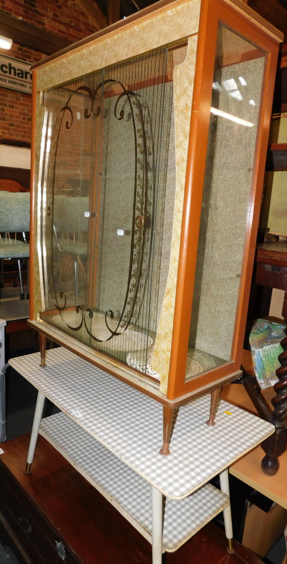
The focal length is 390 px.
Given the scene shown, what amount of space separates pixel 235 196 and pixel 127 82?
419mm

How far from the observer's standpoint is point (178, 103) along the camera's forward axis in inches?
33.9

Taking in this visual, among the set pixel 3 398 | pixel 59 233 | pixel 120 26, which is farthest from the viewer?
pixel 3 398

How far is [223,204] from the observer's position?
1.00 m

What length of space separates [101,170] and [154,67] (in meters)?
0.37

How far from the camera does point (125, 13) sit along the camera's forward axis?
5.48 m

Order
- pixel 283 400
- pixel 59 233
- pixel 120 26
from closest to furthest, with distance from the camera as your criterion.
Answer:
pixel 120 26, pixel 283 400, pixel 59 233

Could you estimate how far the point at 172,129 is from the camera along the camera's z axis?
1028 millimetres

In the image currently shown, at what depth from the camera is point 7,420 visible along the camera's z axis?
2.31 metres

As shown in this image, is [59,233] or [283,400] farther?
[59,233]

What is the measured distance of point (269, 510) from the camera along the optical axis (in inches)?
56.7

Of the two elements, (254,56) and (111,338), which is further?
(111,338)

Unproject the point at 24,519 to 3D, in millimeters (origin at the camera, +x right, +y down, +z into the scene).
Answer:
(-447, 890, 1458)

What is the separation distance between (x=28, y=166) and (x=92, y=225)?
14.2 feet

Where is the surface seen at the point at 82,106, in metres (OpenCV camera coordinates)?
(-0.19, -0.55, 1.21)

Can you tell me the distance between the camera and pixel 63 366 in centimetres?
146

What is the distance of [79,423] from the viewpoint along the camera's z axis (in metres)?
1.09

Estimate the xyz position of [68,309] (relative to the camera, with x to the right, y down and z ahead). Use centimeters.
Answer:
(-27, 10, 137)

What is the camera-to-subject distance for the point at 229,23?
0.84m

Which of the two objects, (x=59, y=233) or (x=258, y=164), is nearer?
(x=258, y=164)

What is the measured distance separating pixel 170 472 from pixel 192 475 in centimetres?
5

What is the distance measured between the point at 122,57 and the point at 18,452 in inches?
59.5

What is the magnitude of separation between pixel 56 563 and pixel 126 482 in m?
0.40
